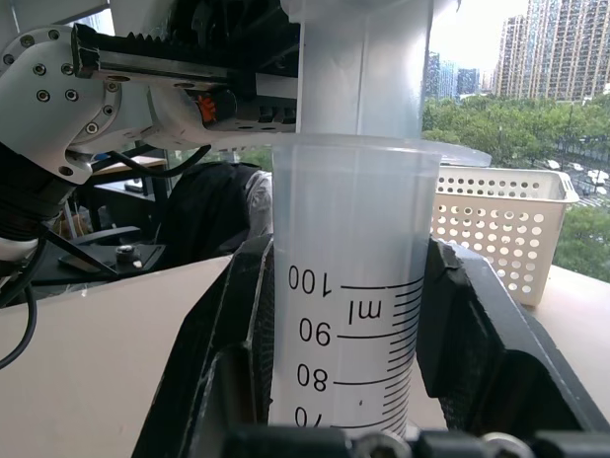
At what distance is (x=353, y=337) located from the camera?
0.077m

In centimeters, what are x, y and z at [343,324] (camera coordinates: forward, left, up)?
(7.6, -0.8, -1.9)

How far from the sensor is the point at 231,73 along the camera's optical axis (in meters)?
0.120

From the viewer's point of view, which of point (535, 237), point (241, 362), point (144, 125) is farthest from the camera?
point (535, 237)

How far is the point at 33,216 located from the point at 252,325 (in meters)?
0.196

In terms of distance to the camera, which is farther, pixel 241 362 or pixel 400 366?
pixel 400 366

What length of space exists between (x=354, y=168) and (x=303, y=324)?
0.106 feet

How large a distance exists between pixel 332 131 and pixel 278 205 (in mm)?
18

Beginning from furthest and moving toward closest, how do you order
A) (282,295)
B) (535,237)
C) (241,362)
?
1. (535,237)
2. (282,295)
3. (241,362)

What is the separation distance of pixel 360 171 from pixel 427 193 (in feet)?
0.051

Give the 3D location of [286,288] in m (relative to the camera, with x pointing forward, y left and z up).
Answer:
(0.079, 0.004, -0.012)

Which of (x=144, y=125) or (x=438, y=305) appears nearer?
(x=438, y=305)

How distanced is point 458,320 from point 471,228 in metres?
0.381

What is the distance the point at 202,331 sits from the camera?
6.2cm

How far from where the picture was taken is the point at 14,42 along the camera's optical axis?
0.173 meters

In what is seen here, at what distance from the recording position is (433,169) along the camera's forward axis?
0.076 meters

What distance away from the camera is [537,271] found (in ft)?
1.313

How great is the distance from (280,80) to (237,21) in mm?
21

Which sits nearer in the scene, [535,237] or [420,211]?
[420,211]

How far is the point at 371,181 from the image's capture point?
7.1 cm

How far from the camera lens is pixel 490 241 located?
0.414 metres

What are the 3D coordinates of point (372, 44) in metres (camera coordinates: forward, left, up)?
(0.070, -0.012, 0.033)

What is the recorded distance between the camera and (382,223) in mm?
73
